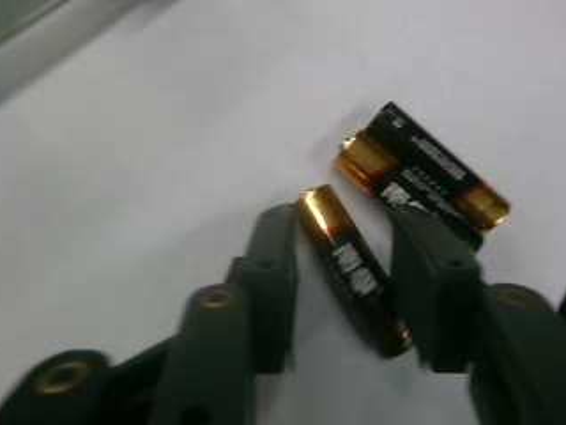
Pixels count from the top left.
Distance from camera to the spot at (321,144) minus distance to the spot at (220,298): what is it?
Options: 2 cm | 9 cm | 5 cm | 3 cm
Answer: 5 cm
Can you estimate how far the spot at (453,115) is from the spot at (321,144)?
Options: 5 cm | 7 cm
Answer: 5 cm
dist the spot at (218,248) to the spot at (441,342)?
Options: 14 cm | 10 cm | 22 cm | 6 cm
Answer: 6 cm
